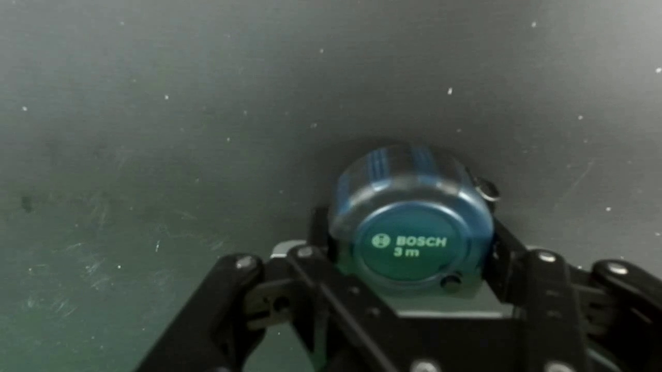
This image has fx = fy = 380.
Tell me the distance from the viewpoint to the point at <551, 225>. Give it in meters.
0.168 meters
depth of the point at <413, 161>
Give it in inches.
5.3 inches
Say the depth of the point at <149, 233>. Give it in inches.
7.5 inches
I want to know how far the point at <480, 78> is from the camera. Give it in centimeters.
14.1 centimeters
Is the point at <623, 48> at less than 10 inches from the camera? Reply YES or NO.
YES
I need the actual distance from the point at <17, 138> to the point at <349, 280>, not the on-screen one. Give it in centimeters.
17.0 centimeters
